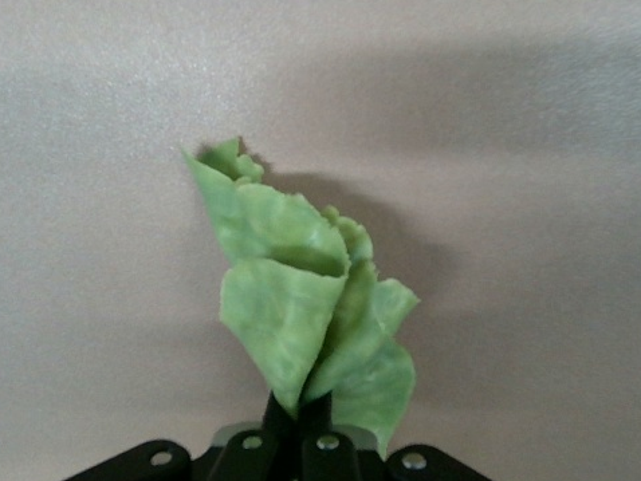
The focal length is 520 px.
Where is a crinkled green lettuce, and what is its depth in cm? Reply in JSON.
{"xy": [311, 311], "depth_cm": 14.0}
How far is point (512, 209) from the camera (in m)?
0.163
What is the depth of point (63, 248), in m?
0.174
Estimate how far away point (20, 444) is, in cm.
19.3
